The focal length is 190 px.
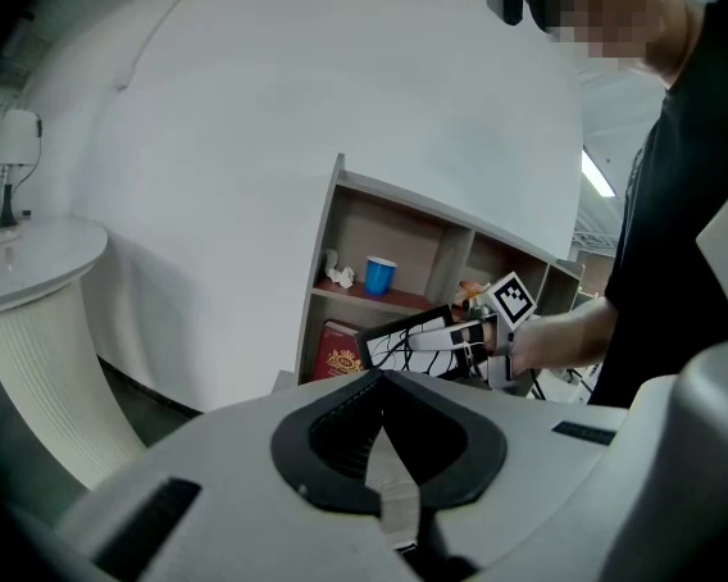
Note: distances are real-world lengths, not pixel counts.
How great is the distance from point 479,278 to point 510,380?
405 mm

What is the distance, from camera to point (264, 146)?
0.39 m

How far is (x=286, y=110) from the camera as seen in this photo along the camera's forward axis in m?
0.36

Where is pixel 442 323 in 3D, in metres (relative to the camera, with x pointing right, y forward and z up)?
(0.119, 0.279, -0.051)

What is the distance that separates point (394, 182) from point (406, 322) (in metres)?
0.37

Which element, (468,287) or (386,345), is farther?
(468,287)

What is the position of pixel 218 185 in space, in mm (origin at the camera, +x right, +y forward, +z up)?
(-394, 410, 272)

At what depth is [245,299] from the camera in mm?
513

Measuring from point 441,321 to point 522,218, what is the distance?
551 mm

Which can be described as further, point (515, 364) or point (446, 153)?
point (446, 153)

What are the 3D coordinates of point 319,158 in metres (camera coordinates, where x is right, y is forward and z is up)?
(-0.116, 0.416, 0.328)

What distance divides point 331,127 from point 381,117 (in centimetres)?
13.4

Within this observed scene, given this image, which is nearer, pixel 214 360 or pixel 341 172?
pixel 341 172

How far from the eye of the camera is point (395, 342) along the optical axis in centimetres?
27.2

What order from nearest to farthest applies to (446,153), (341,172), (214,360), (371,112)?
1. (341,172)
2. (371,112)
3. (446,153)
4. (214,360)

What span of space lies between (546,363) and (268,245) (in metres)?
0.62

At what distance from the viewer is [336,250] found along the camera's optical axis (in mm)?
495

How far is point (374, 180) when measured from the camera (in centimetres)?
43.9

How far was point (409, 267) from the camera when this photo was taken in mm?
529

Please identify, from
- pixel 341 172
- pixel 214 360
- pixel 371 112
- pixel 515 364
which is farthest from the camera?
pixel 214 360

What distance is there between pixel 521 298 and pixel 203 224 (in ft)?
2.39

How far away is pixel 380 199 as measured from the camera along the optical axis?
0.37 metres

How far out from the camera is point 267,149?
0.40 metres
